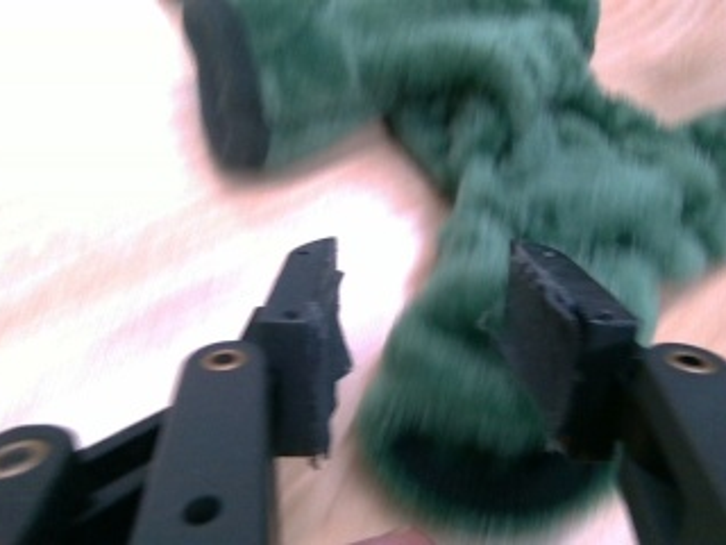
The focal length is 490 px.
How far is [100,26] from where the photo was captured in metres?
0.166

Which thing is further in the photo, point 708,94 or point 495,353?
point 708,94

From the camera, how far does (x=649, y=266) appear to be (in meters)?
0.133

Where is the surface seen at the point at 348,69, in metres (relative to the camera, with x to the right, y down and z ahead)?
(-0.004, -0.060, 0.146)

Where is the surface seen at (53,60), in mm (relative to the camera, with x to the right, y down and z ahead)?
(-96, -66, 154)

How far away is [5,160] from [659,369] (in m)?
0.157

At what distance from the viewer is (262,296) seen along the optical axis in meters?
0.130

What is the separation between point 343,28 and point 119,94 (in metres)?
0.072

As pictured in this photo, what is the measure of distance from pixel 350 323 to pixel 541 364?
0.059 metres

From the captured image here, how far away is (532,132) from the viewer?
15.0cm

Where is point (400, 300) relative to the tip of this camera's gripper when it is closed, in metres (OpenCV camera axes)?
(-0.002, 0.000, 0.026)

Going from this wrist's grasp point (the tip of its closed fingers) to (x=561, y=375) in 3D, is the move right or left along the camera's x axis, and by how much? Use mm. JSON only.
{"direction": "right", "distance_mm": 19}

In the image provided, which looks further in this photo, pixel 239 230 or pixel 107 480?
pixel 239 230

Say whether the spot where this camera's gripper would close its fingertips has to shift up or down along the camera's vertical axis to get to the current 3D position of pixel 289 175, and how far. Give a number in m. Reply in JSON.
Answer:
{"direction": "up", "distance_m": 0.037}

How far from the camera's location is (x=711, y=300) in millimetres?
167

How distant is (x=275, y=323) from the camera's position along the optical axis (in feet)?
0.239

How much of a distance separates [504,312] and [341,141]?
9.0cm

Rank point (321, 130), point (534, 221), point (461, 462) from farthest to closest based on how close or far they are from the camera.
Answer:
1. point (321, 130)
2. point (534, 221)
3. point (461, 462)

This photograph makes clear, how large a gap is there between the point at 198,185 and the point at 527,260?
96mm

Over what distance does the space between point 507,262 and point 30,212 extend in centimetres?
11.9

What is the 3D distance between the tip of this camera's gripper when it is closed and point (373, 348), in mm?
23

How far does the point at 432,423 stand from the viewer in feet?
0.320

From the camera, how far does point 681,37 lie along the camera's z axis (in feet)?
0.884

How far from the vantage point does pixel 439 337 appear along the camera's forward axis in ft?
0.339

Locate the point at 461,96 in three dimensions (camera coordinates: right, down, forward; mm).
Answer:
(31, -55, 153)

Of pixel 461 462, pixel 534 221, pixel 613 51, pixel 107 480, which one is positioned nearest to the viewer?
pixel 107 480
